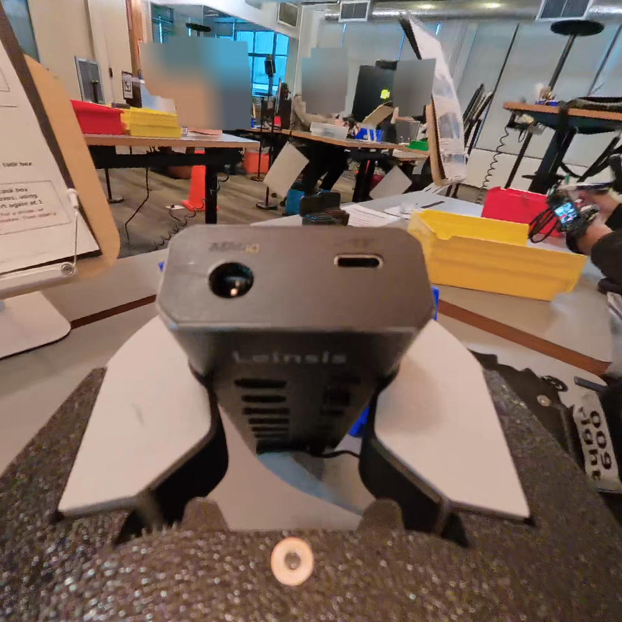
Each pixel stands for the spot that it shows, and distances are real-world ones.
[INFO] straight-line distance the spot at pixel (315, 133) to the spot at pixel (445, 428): 362.6cm
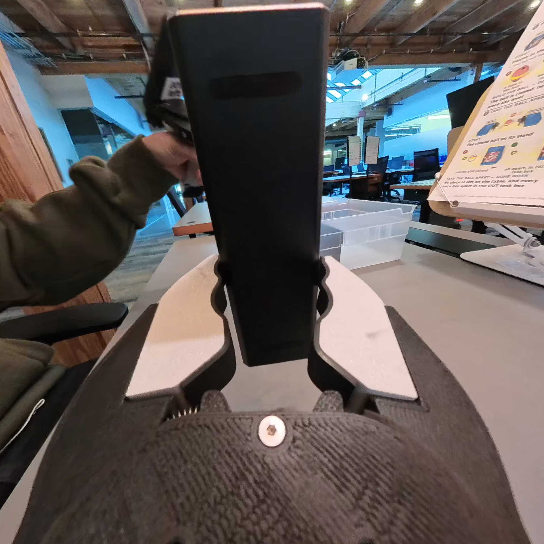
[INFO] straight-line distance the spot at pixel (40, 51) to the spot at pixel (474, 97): 588.5cm
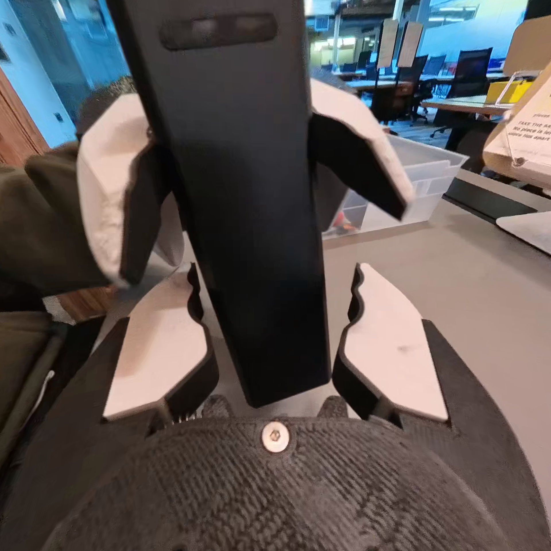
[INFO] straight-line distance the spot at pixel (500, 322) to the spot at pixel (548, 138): 23.4cm
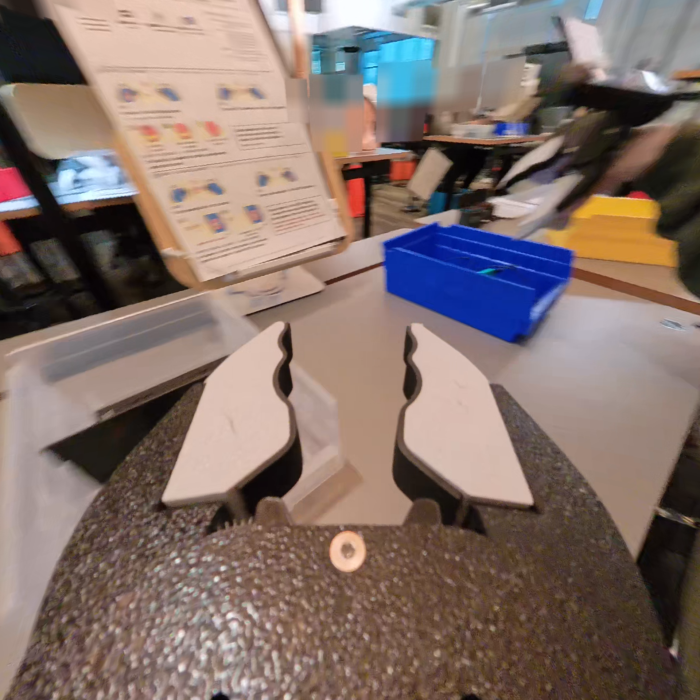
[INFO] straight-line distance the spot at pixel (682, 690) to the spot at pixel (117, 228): 198.8cm
